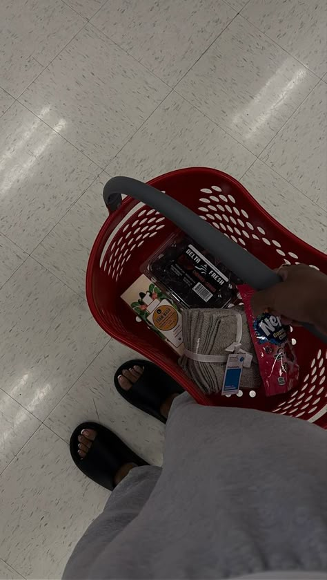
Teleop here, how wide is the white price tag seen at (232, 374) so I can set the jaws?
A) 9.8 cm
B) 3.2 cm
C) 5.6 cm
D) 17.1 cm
B) 3.2 cm

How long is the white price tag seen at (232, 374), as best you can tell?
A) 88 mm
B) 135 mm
A) 88 mm

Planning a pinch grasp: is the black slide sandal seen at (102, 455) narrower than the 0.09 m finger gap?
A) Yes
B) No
B) No

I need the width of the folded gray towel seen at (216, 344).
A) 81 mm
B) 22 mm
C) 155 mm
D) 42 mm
C) 155 mm

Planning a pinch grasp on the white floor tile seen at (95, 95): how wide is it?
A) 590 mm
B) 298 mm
B) 298 mm

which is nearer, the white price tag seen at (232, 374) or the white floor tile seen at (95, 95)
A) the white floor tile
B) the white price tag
B) the white price tag

